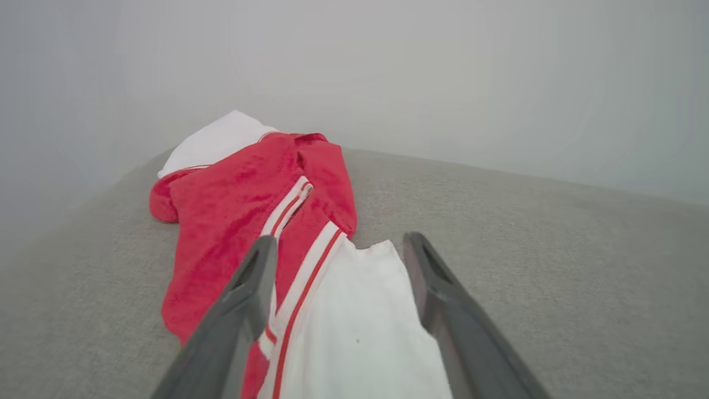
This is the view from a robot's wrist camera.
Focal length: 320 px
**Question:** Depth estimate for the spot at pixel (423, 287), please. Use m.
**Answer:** 0.085 meters.

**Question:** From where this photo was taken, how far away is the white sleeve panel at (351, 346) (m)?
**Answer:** 0.205 meters.

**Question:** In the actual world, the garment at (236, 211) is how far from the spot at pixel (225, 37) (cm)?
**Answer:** 42.9 centimeters.

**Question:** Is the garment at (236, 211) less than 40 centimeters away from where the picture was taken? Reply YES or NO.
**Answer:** YES.

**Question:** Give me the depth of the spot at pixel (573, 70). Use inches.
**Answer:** 20.6 inches.

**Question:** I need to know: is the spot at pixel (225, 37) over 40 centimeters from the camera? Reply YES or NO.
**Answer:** YES.

